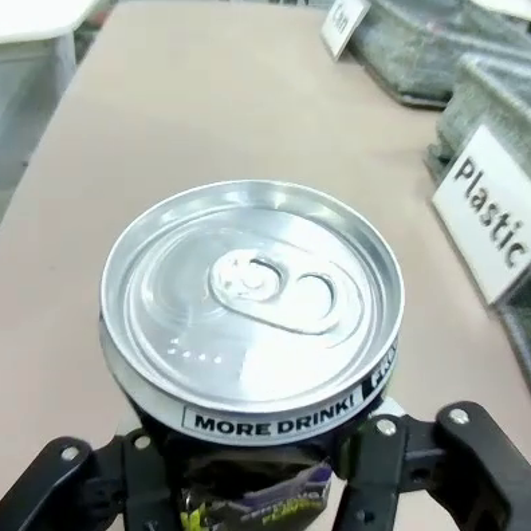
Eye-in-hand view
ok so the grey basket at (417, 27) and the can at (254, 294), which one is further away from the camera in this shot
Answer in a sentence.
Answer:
Seen from the camera, of the grey basket at (417, 27) and the can at (254, 294) the further one is the grey basket.
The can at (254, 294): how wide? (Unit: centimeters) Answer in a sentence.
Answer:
The width of the can at (254, 294) is 6.1 centimeters.
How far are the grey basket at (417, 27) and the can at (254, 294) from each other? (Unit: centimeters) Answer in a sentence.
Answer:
Going straight from the grey basket at (417, 27) to the can at (254, 294) covers 44.2 centimeters.
